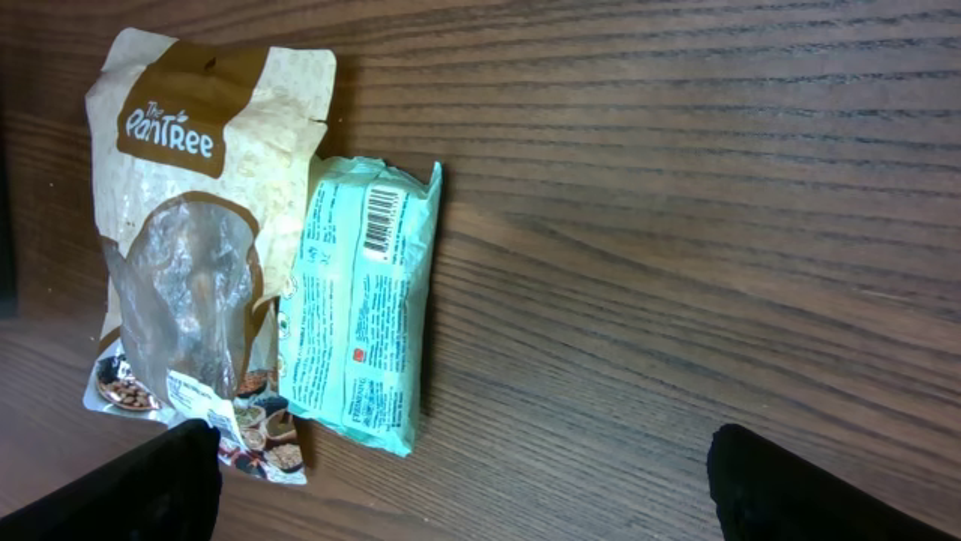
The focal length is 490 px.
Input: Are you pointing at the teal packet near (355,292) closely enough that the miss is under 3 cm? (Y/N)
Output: N
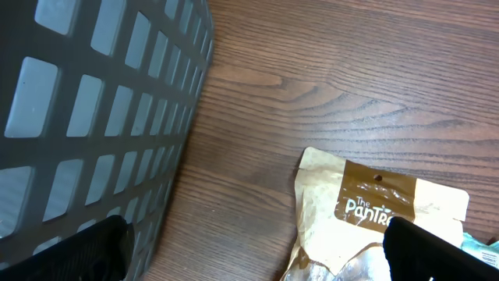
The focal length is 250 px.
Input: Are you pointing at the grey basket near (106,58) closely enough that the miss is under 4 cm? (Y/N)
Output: N
